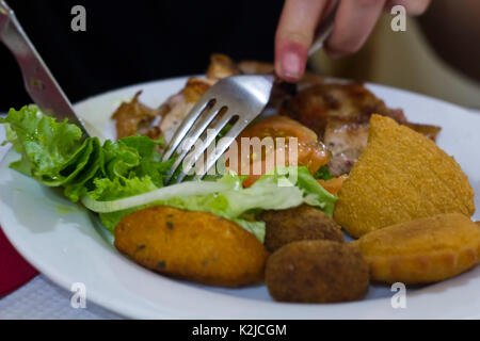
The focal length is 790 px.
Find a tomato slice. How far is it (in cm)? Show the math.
Position in the image: (277, 148)
Edges: (227, 163), (321, 143)
Apparent size = sqrt((321 - 227)^2 + (163 - 143)^2) = 96 px
Real size: about 5.5 cm
Distance = focal length * real size / apparent size = 790 * 5.5 / 96 = 45.3 cm
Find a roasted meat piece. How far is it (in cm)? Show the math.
Position in the image: (345, 119)
Edges: (283, 107), (434, 136)
Apparent size = sqrt((434 - 283)^2 + (136 - 107)^2) = 154 px
Real size: about 10.6 cm
Distance = focal length * real size / apparent size = 790 * 10.6 / 154 = 54.4 cm
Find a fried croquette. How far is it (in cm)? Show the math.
Position in the image: (192, 246)
Edges: (115, 228), (265, 263)
Apparent size = sqrt((265 - 115)^2 + (263 - 228)^2) = 154 px
Real size: about 7.3 cm
Distance = focal length * real size / apparent size = 790 * 7.3 / 154 = 37.4 cm
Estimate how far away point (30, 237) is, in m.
0.383
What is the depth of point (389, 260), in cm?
37.1
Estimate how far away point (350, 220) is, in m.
0.424
